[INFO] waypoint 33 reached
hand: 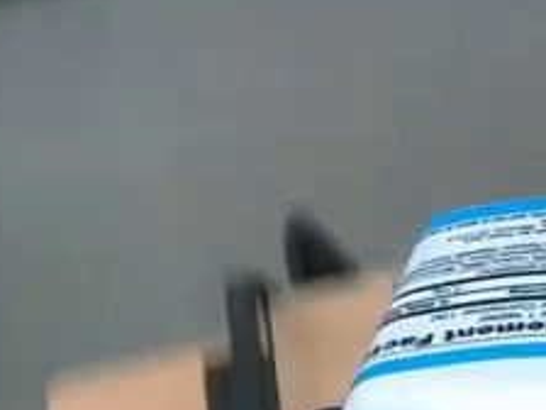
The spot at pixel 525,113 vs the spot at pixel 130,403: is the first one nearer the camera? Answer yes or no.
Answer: No
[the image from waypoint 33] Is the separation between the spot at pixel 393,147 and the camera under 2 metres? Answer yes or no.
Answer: Yes
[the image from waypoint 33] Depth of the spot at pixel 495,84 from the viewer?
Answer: 1.31 metres
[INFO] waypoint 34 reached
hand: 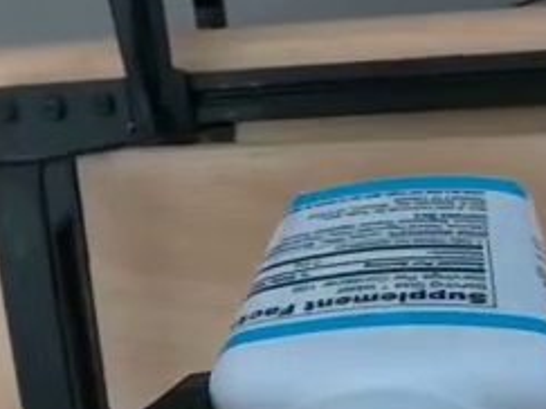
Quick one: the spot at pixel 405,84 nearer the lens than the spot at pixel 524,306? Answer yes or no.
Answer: No
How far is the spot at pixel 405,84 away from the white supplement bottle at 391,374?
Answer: 0.22 metres
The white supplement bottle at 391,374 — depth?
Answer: 0.08 metres
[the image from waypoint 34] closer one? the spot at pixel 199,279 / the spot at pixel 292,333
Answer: The spot at pixel 292,333
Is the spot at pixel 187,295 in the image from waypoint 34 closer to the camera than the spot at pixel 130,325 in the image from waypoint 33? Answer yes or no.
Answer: Yes
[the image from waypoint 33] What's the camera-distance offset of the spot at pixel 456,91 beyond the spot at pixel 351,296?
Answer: 1.01 metres
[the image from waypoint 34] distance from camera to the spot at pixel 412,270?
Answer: 0.09 metres
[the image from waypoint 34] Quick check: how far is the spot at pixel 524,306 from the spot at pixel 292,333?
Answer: 0.03 metres
